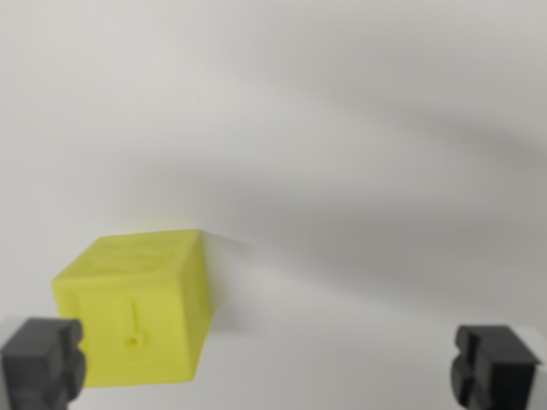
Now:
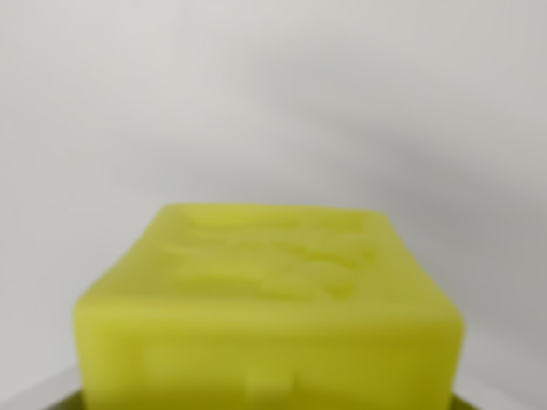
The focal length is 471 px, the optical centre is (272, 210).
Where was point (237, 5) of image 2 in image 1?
[61, 93]
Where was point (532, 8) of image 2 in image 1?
[497, 42]
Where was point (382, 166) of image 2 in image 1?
[312, 283]
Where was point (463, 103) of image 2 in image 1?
[413, 188]
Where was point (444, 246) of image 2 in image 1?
[416, 376]
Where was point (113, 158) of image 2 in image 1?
out of view
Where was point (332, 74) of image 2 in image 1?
[218, 170]
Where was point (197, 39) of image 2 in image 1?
[15, 147]
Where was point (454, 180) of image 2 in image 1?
[417, 290]
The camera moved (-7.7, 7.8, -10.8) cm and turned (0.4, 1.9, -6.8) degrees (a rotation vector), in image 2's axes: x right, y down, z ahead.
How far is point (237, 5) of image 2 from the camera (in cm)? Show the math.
Same point in image 1: (61, 93)
Lens distortion: small
Corrected for the turn = (61, 93) rotated by (-0.4, -1.9, 6.8) degrees = (58, 69)
Parallax in x = 58 - 237 = -179 px
Pixels from centre = 58 - 272 = -214 px
Depth = (focal length * move right - pixels from centre * move ahead) / parallax = (471 * (-7.7) - (-214) * (-10.8)) / (-179) = (-3626.7 - 2311.2) / (-179) = -5937.9 / (-179) = 33.2 cm
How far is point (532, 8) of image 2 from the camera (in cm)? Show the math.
Same point in image 1: (497, 42)
Lens distortion: small
Corrected for the turn = (497, 42) rotated by (-0.4, -1.9, 6.8) degrees = (495, 75)
Parallax in y = 75 - 8 = 67 px
Pixels from centre = 75 - 210 = -135 px
Depth = (focal length * move down - pixels from centre * move ahead) / parallax = (471 * 7.8 - (-135) * (-10.8)) / 67 = (3673.8 - 1458) / 67 = 2215.8 / 67 = 33.1 cm
